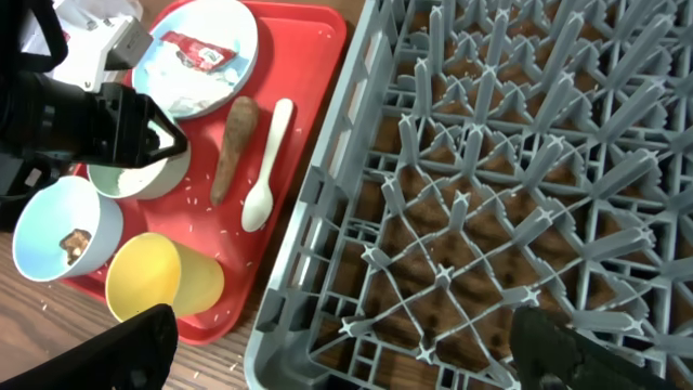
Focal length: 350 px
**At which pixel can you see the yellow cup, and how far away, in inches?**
(152, 275), 13.1 in

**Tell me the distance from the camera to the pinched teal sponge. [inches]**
This photo doesn't show any pinched teal sponge.

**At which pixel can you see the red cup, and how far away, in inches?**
No red cup in view, so I can't say.

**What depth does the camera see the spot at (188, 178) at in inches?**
approximately 16.4 in

